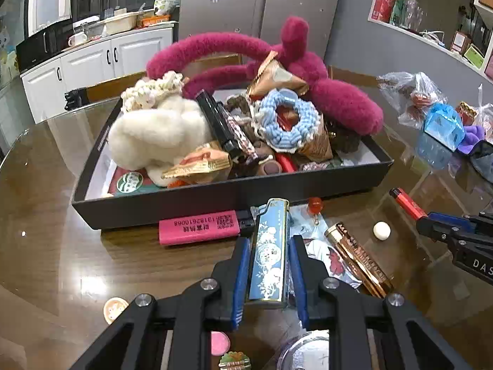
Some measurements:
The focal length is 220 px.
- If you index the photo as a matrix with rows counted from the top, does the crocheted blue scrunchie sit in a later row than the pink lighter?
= no
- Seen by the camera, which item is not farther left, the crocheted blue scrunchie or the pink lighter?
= the crocheted blue scrunchie
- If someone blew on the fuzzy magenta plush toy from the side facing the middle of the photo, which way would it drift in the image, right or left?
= right
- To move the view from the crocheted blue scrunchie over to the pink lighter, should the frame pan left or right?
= left
